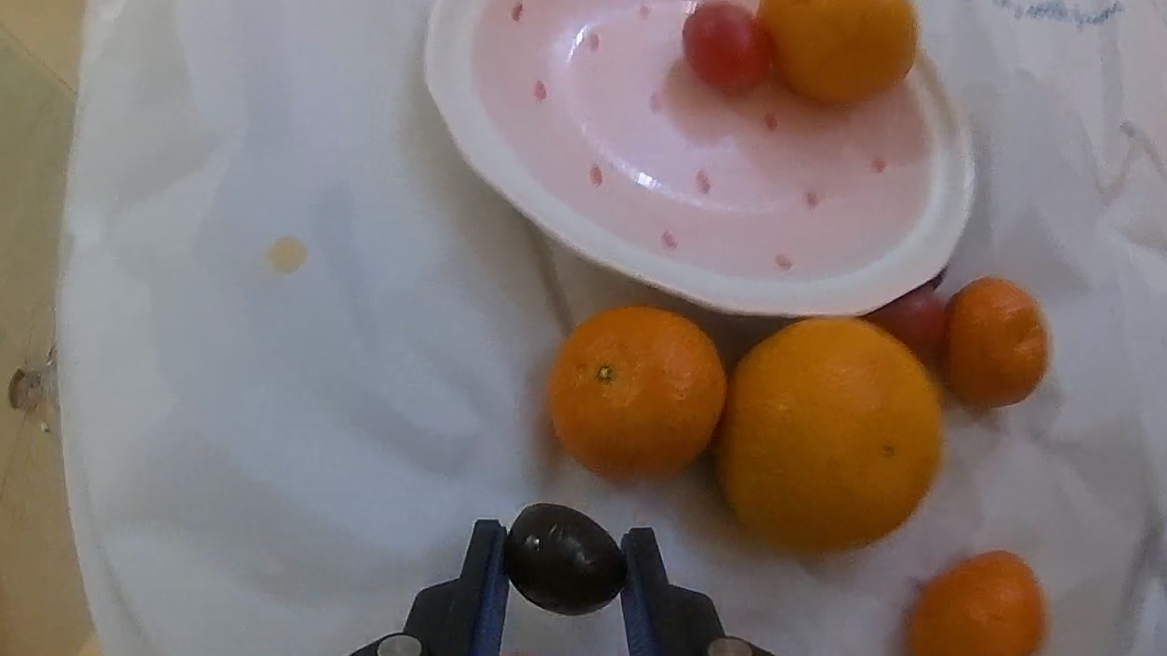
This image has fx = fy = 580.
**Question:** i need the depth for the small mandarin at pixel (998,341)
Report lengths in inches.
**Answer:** 5.5

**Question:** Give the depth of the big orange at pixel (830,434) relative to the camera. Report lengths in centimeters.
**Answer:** 11.8

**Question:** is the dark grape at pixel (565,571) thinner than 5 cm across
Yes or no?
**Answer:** yes

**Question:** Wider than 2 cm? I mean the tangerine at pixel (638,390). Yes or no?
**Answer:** yes

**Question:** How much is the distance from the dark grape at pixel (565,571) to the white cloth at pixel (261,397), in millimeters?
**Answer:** 89

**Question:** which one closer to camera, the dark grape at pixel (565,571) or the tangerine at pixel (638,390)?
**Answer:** dark grape

